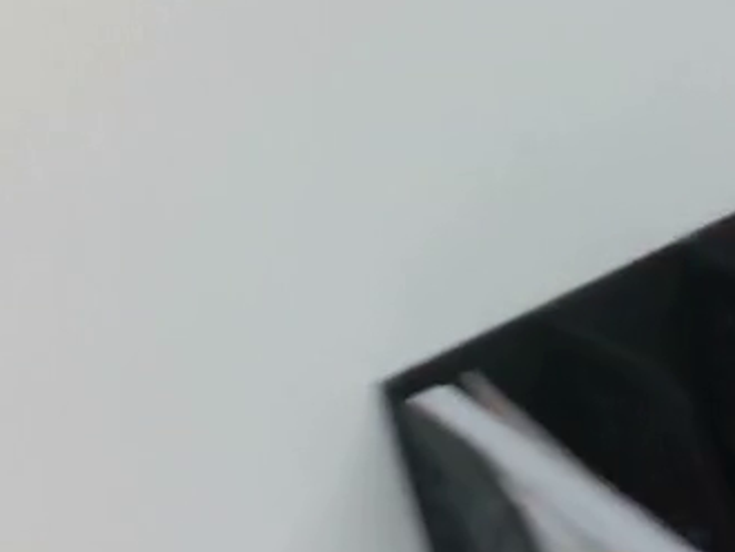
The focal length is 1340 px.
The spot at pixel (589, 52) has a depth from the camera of 58.7 cm.
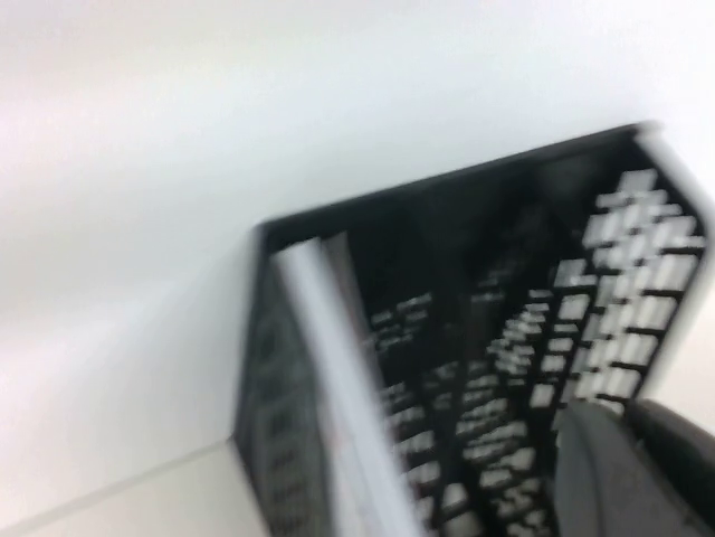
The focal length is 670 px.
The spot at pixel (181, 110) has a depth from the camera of 29.1 cm.
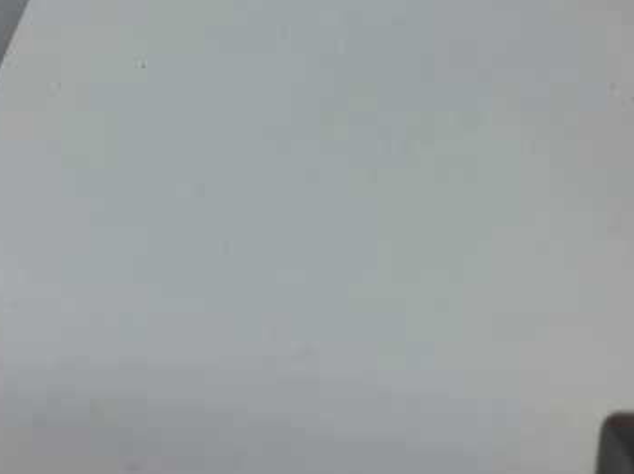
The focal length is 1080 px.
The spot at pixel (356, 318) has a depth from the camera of 36.4 cm.
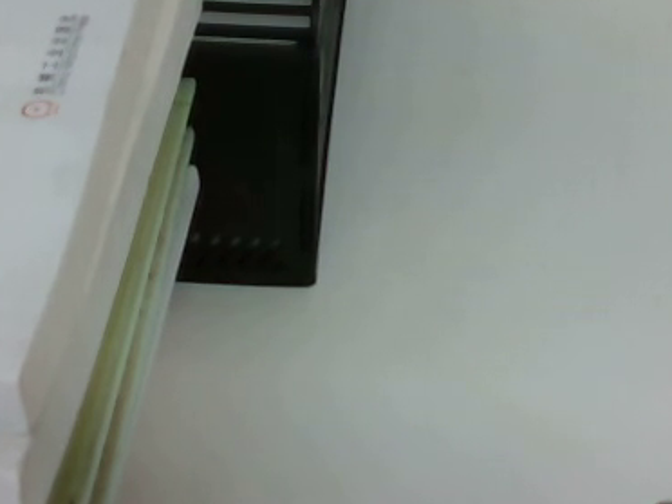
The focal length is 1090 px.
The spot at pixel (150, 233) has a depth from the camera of 26.2 cm.
